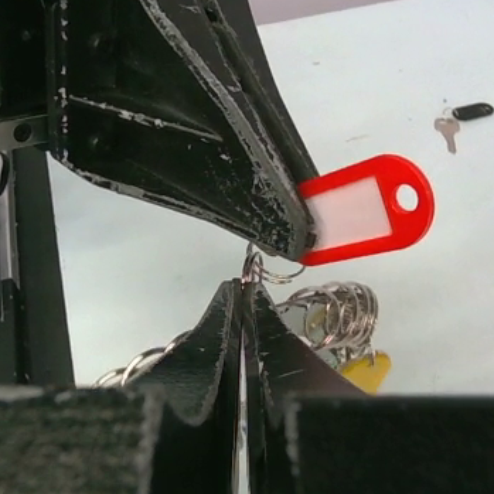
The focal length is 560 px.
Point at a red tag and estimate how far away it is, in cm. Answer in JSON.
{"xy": [361, 213], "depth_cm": 13.2}
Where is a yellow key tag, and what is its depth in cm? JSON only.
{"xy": [377, 365], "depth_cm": 40.5}
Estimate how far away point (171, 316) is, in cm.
44.9
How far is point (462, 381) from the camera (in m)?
0.407
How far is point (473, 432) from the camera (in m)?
0.033
